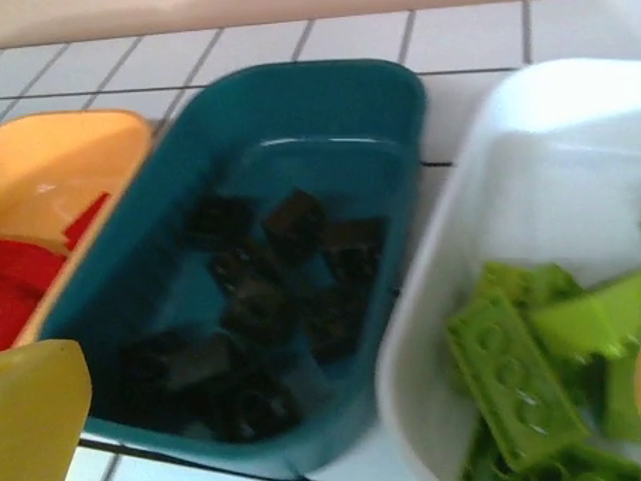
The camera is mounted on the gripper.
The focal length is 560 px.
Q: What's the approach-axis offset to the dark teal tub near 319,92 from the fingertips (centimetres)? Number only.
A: 29.5
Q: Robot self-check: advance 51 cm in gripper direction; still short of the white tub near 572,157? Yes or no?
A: no
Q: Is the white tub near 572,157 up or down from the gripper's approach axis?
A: down
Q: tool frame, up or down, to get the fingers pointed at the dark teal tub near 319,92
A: down
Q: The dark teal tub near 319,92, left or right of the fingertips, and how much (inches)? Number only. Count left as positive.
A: 0.8
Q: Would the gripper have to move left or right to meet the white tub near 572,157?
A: right
